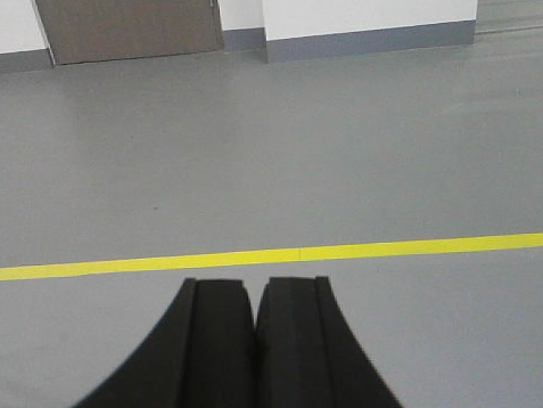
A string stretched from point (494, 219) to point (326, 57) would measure 1.39 m.
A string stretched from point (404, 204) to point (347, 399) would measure 1.58 m.
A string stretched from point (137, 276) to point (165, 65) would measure 1.60 m.
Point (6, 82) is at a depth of 2.87 m.
